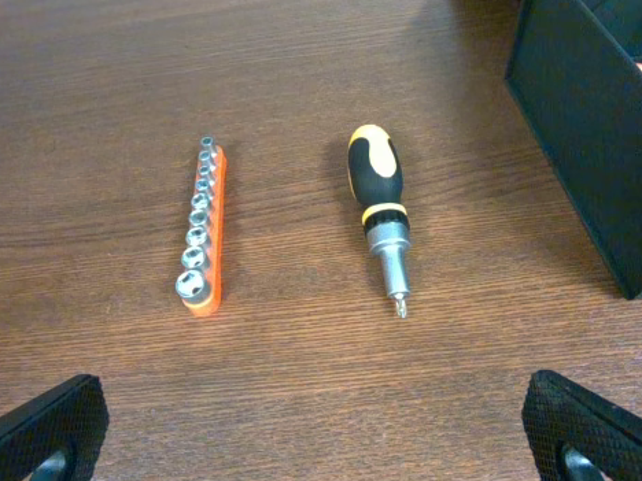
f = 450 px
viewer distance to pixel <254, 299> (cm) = 24.2
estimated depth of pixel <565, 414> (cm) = 8.1
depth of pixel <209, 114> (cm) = 33.6
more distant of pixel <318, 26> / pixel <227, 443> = pixel <318, 26>
